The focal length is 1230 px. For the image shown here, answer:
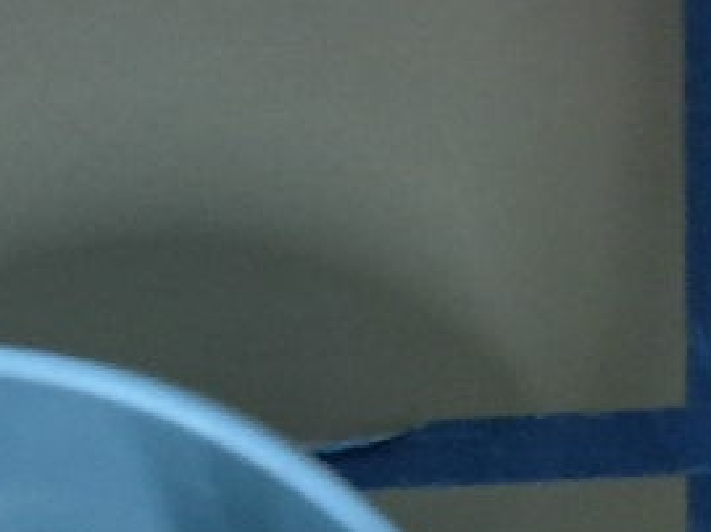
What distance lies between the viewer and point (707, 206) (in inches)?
6.90

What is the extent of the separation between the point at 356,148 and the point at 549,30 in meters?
0.031

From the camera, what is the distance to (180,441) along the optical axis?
167 mm

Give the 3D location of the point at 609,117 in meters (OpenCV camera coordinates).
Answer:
(0.035, -0.020, 0.174)

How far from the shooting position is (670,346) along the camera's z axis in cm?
17.6

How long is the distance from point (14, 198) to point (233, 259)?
0.107 ft

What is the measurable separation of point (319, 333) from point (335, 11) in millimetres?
45

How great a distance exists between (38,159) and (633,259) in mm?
86

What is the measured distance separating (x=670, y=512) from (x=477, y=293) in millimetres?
43

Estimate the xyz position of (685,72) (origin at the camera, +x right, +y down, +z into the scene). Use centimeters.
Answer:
(4.5, -2.6, 17.4)

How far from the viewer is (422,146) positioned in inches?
6.88

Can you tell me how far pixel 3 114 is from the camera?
0.581 feet

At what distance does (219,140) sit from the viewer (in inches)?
6.94

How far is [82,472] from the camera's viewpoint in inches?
6.74

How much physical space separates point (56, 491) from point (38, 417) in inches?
0.56

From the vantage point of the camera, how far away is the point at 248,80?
17.5 centimetres

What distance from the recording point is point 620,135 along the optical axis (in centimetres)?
17.4

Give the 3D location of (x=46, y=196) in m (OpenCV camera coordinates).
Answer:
(-0.045, -0.010, 0.178)
